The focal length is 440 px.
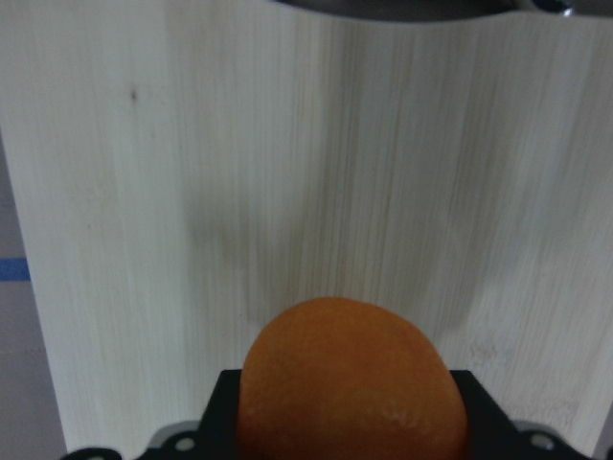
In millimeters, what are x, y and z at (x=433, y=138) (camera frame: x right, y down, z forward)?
(42, -32, 150)

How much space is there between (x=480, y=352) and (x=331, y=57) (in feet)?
0.426

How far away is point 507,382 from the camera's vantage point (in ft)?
0.623

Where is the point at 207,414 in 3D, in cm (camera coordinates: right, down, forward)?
(-2.8, 5.0, 12.2)

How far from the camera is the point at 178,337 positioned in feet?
0.567

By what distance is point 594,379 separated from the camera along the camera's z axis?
192 millimetres

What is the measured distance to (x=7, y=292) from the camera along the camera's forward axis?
0.175 m

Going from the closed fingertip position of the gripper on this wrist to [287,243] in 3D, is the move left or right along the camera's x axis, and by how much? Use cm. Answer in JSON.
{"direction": "left", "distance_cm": 2.0}

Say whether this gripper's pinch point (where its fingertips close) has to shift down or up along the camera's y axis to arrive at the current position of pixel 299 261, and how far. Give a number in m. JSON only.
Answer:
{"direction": "up", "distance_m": 0.047}

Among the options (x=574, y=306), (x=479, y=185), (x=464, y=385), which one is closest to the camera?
(x=464, y=385)

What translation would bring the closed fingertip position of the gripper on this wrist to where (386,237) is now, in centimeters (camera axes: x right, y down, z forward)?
(1.6, -5.5, 0.2)

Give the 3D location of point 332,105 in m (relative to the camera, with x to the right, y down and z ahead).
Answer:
(0.008, -0.041, 0.145)

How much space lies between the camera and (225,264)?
0.534 ft

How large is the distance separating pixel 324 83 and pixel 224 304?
88mm

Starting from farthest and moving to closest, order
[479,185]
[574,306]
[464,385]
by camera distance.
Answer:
[574,306] > [479,185] > [464,385]

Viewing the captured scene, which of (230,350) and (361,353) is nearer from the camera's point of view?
(361,353)

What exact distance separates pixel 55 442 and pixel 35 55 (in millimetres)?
169

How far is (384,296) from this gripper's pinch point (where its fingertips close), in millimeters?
38

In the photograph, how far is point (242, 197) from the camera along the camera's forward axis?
0.154 meters

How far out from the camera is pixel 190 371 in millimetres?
179

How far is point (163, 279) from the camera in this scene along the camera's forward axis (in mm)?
164

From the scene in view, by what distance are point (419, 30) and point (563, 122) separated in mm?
59

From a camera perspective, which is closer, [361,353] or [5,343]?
[361,353]

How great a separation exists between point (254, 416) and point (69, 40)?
0.402ft

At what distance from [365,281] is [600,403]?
127mm

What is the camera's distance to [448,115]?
148mm

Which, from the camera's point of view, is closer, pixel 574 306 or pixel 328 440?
pixel 328 440
